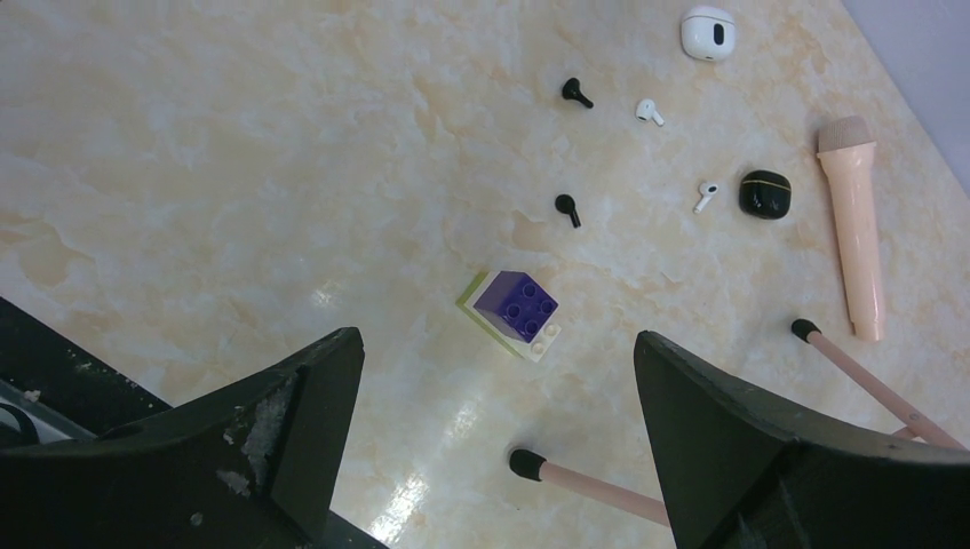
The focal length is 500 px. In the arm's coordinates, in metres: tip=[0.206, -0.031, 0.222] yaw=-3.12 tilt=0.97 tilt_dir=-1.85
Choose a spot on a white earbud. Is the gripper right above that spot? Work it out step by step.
White earbud: at (648, 113)
Where the gripper would land: (371, 312)
Gap right in the picture ≈ 0.235 m
Gap up in the picture ≈ 0.171 m
Picture right, in the arm's axes = (cos(yaw), sin(yaw)) = (cos(-3.12), sin(-3.12)) = (-1.000, -0.022)
Picture up, in the arm's axes = (-sin(yaw), cos(yaw)) = (0.022, -1.000)
Move = gap right × picture right + gap up × picture up = 0.235 × (-1.000, -0.022) + 0.171 × (0.022, -1.000) = (-0.231, -0.176) m
Target = tip + move = (0.206, -0.031) + (-0.231, -0.176) = (-0.025, -0.207) m
Distance to move = √((-0.231)² + (-0.176)²) = 0.290 m
Lined up (within 0.02 m)? 0.290 ≥ 0.02, so no
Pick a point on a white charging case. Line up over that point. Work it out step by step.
White charging case: at (705, 23)
Where the gripper would land: (371, 312)
Gap right in the picture ≈ 0.284 m
Gap up in the picture ≈ 0.254 m
Picture right, in the arm's axes = (cos(yaw), sin(yaw)) = (cos(-3.12), sin(-3.12)) = (-1.000, -0.022)
Picture up, in the arm's axes = (-sin(yaw), cos(yaw)) = (0.022, -1.000)
Move = gap right × picture right + gap up × picture up = 0.284 × (-1.000, -0.022) + 0.254 × (0.022, -1.000) = (-0.278, -0.260) m
Target = tip + move = (0.206, -0.031) + (-0.278, -0.260) = (-0.072, -0.291) m
Distance to move = √((-0.278)² + (-0.260)²) = 0.381 m
Lined up to begin with (within 0.02 m)? 0.381 ≥ 0.02, so no
